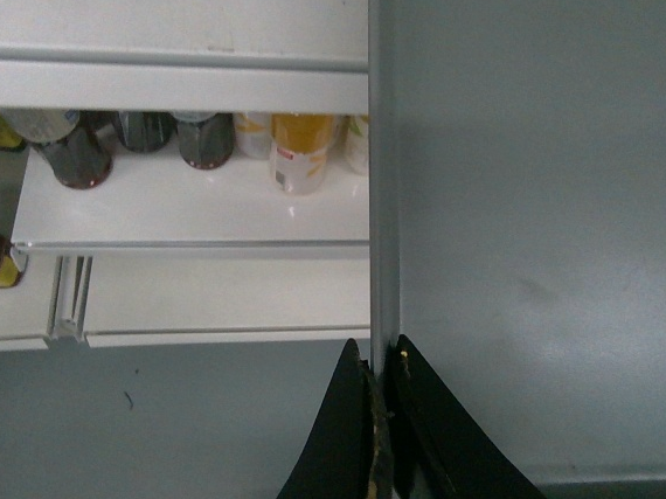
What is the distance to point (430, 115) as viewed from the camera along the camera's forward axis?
11.4cm

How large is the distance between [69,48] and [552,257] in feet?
0.88

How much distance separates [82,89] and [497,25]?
23.3cm

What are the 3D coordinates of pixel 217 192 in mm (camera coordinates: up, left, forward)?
(68, 135, 555)

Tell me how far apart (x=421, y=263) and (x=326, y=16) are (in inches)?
8.72

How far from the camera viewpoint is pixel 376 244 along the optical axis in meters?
0.10

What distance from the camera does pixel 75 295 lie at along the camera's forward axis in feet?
2.47

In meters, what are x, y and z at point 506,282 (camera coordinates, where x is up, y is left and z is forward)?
(-0.008, -0.041, 0.111)

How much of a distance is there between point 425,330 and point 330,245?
0.44 m

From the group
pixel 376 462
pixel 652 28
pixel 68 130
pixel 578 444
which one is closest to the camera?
pixel 376 462

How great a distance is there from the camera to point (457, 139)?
11.4 centimetres

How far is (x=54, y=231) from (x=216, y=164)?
0.641 ft

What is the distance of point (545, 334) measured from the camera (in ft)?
0.37

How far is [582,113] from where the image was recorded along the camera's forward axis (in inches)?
4.59

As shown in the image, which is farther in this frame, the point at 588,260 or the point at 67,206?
the point at 67,206

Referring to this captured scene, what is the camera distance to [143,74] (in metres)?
0.26

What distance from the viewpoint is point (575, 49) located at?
4.89 inches

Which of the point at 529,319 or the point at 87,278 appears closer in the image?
the point at 529,319

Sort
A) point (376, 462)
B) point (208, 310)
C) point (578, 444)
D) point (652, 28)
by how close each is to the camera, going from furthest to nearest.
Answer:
point (208, 310) > point (652, 28) > point (578, 444) > point (376, 462)

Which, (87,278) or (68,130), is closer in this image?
(68,130)

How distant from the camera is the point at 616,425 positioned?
4.47 inches

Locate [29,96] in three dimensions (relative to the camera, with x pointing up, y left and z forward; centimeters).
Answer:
(8.6, 17.0, 26.4)

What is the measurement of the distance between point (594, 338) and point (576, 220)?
3.0 cm
